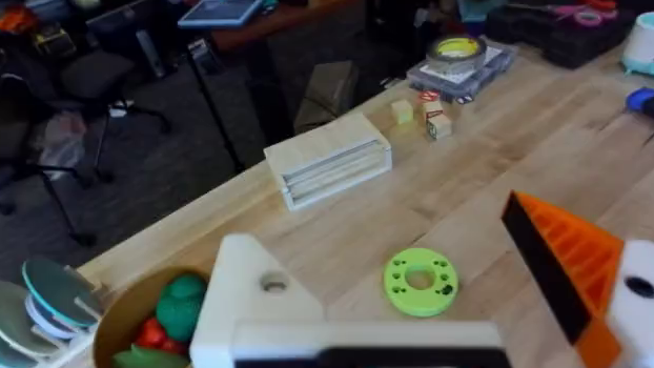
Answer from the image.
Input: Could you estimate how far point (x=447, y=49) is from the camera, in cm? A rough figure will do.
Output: 77 cm
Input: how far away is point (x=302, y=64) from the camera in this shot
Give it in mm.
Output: 2775 mm
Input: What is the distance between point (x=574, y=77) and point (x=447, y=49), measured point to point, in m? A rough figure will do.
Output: 0.24 m
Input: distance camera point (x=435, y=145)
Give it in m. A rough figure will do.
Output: 0.66 m
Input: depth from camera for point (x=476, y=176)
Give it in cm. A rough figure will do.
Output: 60 cm
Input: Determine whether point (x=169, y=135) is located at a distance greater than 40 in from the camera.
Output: yes
